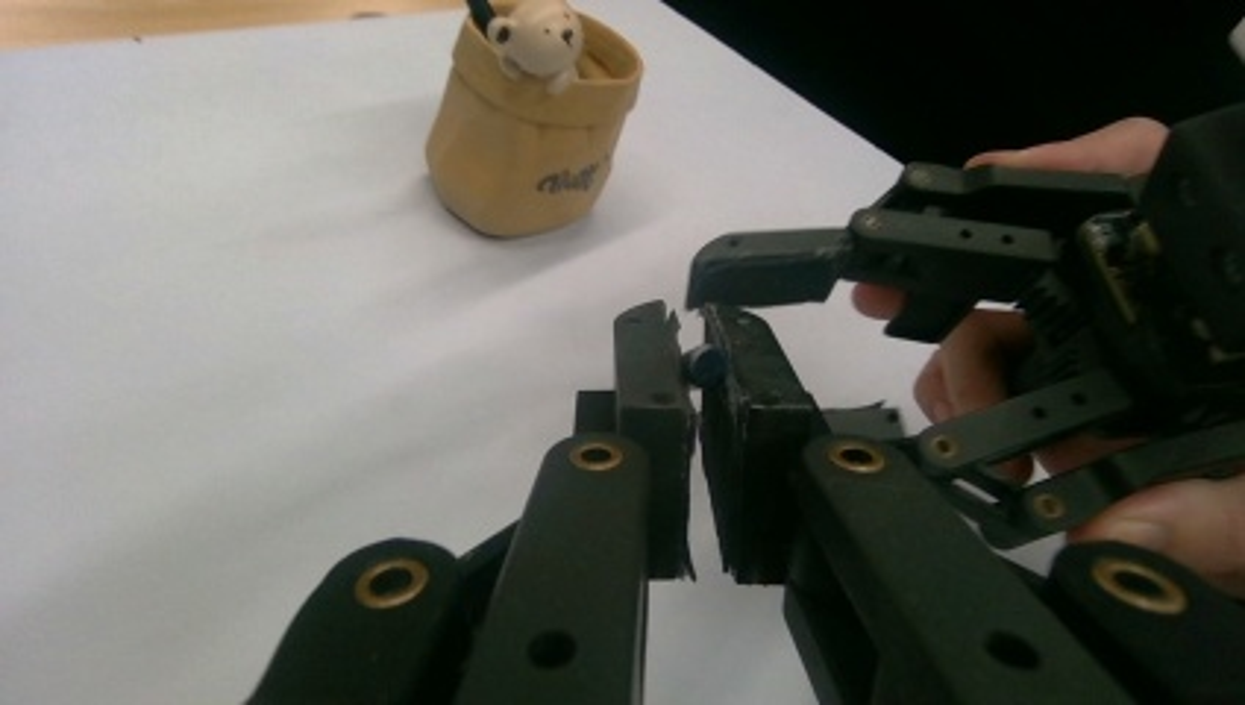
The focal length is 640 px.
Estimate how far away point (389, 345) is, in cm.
23.3
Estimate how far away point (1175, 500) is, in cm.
12.9
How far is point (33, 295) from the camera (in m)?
0.20
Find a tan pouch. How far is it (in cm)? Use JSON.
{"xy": [521, 139], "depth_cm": 25.2}
